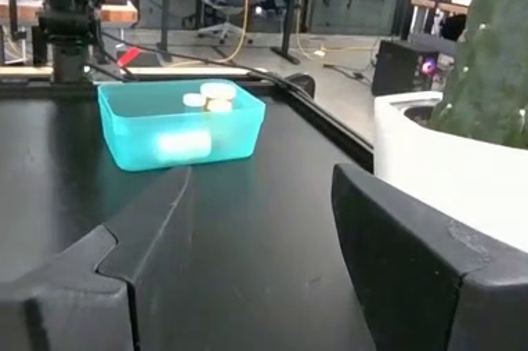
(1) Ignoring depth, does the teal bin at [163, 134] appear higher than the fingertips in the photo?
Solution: Yes.
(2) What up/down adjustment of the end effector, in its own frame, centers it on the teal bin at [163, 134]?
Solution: Move the gripper 14.1 centimetres down.
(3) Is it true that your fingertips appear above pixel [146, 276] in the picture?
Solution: Yes.
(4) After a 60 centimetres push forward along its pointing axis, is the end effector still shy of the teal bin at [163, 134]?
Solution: no
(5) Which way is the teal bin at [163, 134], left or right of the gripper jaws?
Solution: The answer is left.
